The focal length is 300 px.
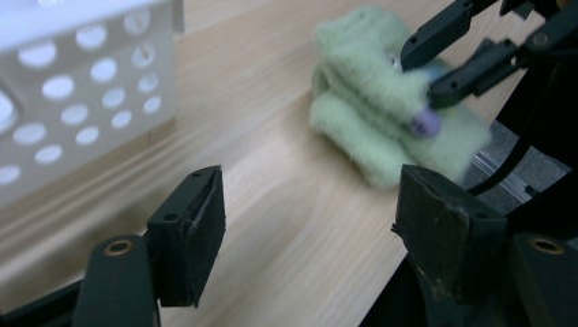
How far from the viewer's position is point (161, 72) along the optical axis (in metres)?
0.125

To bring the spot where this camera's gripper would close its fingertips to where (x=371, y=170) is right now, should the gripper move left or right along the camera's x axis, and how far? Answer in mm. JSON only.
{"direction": "right", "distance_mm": 34}

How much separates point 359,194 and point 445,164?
0.156 ft

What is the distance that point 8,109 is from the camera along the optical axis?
3.54 inches

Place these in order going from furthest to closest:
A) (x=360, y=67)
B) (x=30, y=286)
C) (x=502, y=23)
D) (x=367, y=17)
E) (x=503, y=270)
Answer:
(x=502, y=23), (x=367, y=17), (x=360, y=67), (x=30, y=286), (x=503, y=270)

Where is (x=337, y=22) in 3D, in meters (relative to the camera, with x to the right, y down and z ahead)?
(0.028, -0.081, 0.169)

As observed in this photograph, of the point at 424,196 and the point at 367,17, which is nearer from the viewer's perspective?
the point at 424,196

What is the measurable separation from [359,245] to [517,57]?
11.7 centimetres

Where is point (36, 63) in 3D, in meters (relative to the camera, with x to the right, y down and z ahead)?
(-0.072, -0.029, 0.083)

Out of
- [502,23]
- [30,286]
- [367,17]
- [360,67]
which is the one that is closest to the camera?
[30,286]

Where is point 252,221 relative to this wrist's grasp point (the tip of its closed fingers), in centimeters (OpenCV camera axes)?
(-2.7, 2.1, 3.3)

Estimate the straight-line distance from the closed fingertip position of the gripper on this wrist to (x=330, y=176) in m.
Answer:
0.059

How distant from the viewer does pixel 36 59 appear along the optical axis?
3.25 inches

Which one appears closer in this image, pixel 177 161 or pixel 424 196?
pixel 424 196

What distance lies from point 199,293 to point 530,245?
0.243 feet

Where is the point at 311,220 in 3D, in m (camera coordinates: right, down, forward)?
(0.012, 0.029, 0.154)

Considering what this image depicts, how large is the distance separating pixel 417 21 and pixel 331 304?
267 mm

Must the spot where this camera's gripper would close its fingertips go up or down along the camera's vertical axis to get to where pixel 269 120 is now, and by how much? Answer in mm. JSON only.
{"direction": "up", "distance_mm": 33}

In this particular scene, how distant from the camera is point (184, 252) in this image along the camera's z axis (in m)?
0.066

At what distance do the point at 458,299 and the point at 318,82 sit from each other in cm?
13.6

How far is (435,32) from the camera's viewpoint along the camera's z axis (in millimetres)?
154

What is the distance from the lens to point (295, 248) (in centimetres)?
14.5

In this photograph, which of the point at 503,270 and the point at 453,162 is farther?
the point at 453,162

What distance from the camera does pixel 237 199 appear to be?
149 millimetres

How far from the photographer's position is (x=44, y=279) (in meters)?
0.113

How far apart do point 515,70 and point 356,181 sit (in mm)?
93

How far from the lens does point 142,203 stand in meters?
0.136
